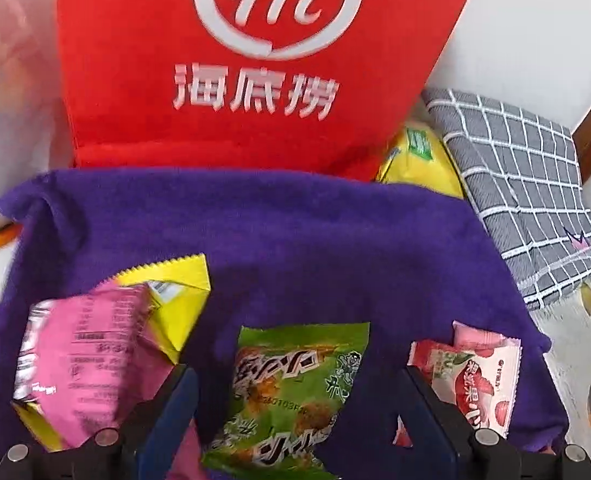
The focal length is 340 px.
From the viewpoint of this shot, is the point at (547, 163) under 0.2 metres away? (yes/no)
no
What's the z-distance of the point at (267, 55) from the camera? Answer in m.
That's 0.161 metres.
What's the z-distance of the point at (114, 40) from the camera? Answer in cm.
I'd estimate 13.0 centimetres.
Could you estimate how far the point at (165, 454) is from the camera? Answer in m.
Its depth is about 0.072 metres.
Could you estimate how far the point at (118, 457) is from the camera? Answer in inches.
Depth: 2.3 inches.
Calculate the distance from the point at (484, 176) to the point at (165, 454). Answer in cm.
30.2 centimetres
